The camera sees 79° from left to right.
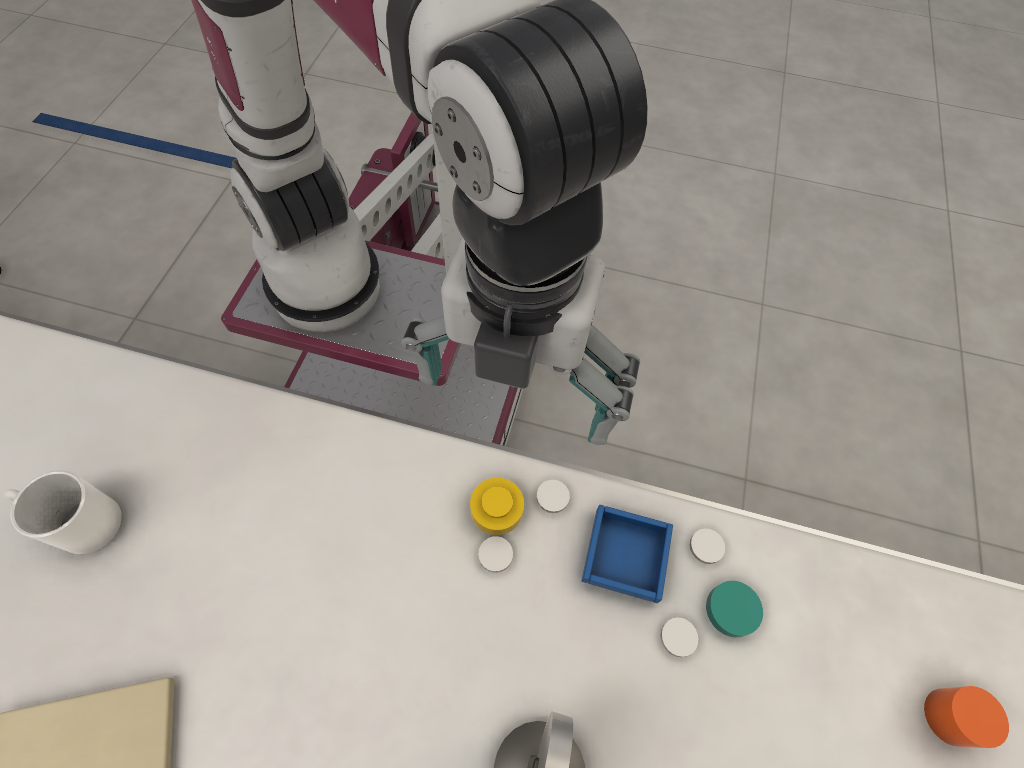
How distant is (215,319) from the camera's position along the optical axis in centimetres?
184.6

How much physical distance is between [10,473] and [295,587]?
0.424 m

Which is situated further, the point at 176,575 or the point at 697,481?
the point at 697,481

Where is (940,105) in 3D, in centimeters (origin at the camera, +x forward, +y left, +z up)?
(244.0, -168.0, 109.2)

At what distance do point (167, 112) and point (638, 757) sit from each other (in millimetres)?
2536

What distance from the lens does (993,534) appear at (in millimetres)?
1608

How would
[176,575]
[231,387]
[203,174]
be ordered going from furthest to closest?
[203,174] → [231,387] → [176,575]

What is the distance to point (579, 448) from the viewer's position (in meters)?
1.685

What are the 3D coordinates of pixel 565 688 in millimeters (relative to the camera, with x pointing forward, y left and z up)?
(725, -62, -355)

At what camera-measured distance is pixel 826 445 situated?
171.4cm

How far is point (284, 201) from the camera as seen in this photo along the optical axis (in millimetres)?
724

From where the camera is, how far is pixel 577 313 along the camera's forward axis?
1.070 ft

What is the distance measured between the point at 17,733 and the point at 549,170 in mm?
837

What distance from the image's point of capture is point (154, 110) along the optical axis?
2.275m

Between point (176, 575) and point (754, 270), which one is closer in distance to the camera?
point (176, 575)

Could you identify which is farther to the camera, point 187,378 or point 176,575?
point 187,378

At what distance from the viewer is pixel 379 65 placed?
28.4 cm

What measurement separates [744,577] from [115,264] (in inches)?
78.86

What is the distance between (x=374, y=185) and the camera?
158.5 cm

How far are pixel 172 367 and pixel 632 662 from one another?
29.66 inches

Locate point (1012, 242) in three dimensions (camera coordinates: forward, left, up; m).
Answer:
(2.102, -1.691, 0.478)

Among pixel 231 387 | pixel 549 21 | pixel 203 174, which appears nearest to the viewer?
pixel 549 21

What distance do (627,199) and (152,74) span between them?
186.4cm
